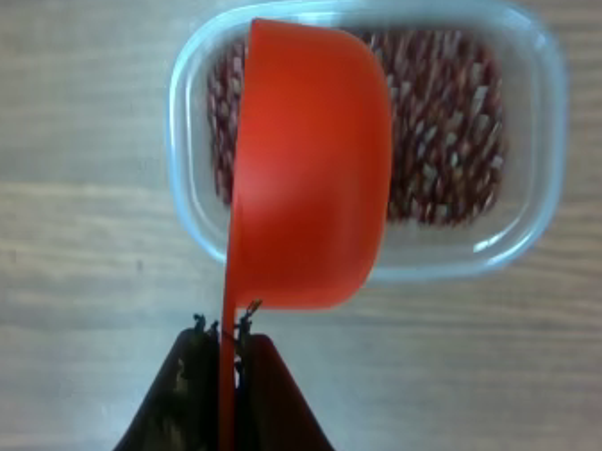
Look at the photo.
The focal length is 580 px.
wrist-cam gripper alignment to the scoop at column 313, row 131: Right: 13 mm, up: 32 mm.
the scoop at column 313, row 131 ahead of fingertips along the tool axis: 21 mm.
measured fingertip distance to the bowl at column 426, row 253: 176 mm.
